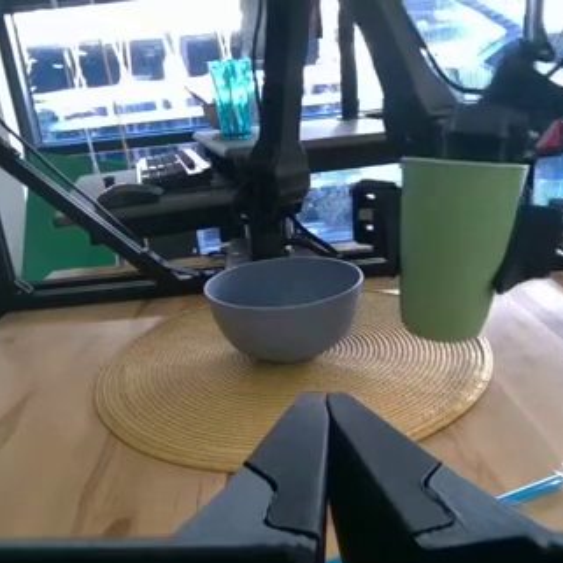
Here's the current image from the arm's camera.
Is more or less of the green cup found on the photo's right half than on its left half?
More.
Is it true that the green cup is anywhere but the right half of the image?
No.
